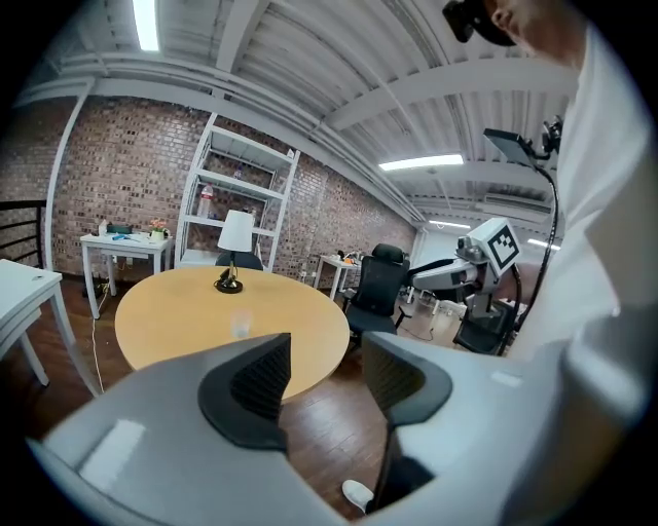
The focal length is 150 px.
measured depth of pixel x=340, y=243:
337 centimetres.
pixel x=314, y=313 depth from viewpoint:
71 centimetres.
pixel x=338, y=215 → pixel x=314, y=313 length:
271 centimetres.
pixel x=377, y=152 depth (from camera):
272 centimetres.
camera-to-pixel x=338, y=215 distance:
313 centimetres.
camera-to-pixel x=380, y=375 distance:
9 centimetres.
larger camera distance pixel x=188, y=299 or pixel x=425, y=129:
Pixel x=425, y=129.
